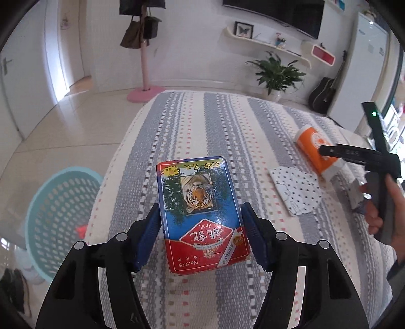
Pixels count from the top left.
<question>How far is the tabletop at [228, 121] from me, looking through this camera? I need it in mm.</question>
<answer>The tabletop at [228, 121] sits about 318 mm away.</answer>
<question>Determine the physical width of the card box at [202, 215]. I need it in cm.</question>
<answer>My estimate is 5.8 cm.</answer>
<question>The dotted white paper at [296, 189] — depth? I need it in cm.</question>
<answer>Around 21.0 cm.</answer>
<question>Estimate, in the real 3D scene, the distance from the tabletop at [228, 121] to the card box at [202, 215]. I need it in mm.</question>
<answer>It's about 252 mm.</answer>
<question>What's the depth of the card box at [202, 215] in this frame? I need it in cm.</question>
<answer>Its depth is about 10.9 cm.</answer>
